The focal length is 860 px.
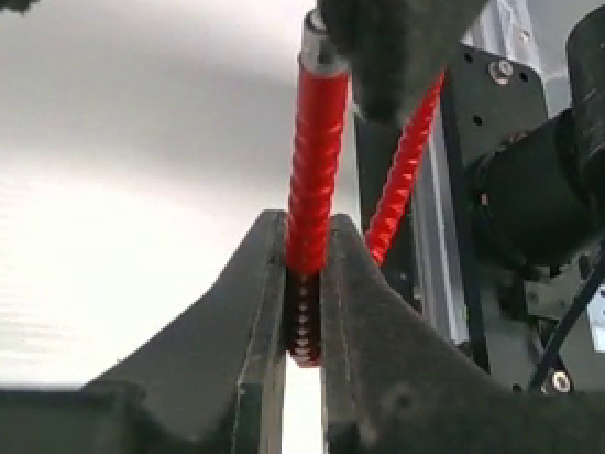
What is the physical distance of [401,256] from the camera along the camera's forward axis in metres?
0.422

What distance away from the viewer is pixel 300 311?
119 mm

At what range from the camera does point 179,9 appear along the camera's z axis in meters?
0.391

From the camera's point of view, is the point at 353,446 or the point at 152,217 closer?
the point at 353,446

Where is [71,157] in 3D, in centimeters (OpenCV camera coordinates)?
(-9.0, -2.8, 33.6)

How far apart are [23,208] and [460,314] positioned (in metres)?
0.201

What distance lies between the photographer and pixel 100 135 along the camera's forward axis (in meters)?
0.346

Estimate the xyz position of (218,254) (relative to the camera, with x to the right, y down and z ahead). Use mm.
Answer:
(-34, 10, 353)

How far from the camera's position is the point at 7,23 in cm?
34.4

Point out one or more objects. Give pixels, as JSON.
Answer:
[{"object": "red cable", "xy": [317, 142]}]

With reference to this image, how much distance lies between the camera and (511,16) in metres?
0.507

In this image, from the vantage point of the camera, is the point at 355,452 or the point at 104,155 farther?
the point at 104,155

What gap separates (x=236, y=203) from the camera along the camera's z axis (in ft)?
1.200

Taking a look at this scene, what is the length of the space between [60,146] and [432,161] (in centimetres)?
18.7

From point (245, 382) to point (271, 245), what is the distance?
4.7 cm

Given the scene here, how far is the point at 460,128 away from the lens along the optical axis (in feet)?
1.422

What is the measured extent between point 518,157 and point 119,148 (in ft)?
0.598

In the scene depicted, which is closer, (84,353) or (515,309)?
(84,353)
